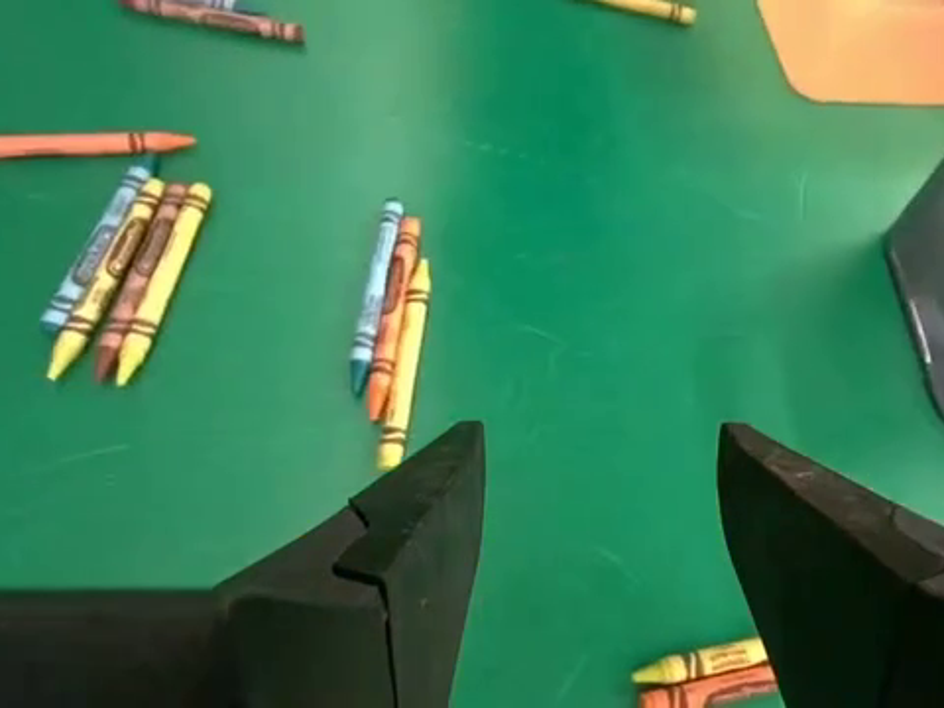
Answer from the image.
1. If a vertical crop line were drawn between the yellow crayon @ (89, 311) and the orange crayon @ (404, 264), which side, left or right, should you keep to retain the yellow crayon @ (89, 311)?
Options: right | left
left
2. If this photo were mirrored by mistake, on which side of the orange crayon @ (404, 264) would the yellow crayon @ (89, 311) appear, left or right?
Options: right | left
right
